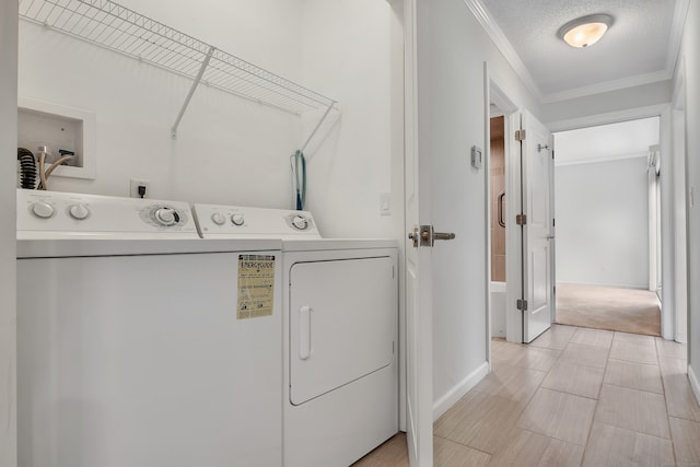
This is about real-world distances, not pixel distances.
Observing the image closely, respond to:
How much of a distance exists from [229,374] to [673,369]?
2.91 meters

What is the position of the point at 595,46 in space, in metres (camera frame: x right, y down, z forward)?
(1.95, -1.48, 2.84)

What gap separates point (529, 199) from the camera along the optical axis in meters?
3.08

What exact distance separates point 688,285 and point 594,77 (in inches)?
80.7

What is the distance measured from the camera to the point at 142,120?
4.94 ft

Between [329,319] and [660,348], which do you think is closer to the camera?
[329,319]

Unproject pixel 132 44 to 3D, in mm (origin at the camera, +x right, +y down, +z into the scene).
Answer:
(-895, -780, 1477)

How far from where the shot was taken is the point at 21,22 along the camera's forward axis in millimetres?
1224

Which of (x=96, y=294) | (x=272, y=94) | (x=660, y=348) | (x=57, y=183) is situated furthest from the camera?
(x=660, y=348)

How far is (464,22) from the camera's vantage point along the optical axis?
7.04 ft

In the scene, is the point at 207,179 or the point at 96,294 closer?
the point at 96,294

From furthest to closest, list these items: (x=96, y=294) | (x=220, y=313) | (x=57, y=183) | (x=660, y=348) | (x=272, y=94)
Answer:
1. (x=660, y=348)
2. (x=272, y=94)
3. (x=57, y=183)
4. (x=220, y=313)
5. (x=96, y=294)

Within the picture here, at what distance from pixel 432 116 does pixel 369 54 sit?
1.45 feet

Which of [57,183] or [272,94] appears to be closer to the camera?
[57,183]

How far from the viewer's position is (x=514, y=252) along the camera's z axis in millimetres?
3055

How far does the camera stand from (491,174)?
162 inches

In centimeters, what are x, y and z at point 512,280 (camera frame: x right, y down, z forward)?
(138, 40, 303)

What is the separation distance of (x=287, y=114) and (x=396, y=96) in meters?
0.70

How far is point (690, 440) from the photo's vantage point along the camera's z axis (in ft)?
5.08

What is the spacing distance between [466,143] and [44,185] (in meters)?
2.00

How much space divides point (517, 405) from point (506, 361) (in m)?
0.74

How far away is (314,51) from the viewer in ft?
6.75

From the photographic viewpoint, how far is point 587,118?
3535mm
